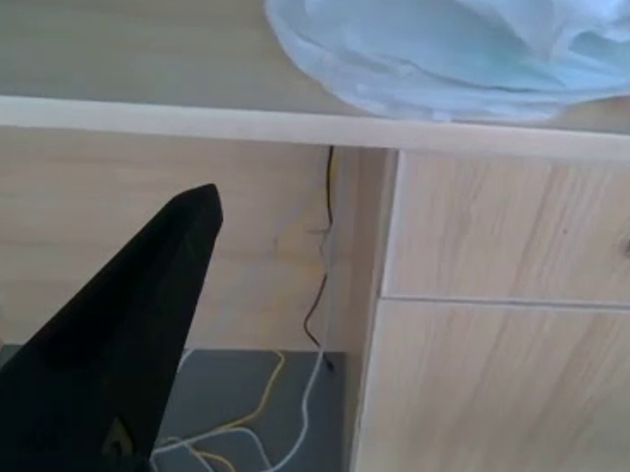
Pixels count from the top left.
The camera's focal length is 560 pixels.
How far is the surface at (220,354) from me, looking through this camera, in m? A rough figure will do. 1.39m
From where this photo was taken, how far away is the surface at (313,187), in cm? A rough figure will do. 104cm
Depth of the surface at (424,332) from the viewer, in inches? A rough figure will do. 19in
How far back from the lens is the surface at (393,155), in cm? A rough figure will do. 37cm
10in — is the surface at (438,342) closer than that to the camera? no
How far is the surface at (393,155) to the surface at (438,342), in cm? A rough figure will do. 21cm
